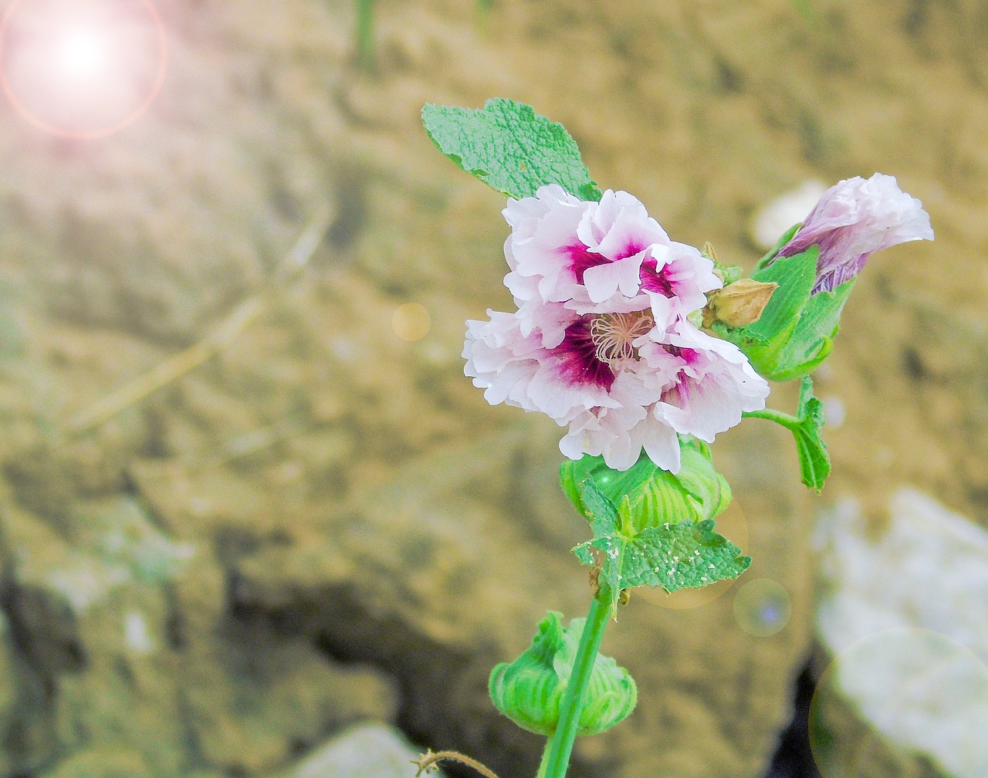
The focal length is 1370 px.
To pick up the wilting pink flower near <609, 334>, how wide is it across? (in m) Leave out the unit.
0.068

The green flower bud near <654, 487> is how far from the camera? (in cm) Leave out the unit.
31.3

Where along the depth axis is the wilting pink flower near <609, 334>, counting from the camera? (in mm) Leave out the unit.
305

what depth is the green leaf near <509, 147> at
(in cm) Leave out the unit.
31.9

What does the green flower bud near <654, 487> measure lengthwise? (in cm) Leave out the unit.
3.9

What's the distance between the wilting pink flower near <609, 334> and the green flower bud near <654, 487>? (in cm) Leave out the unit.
3.7

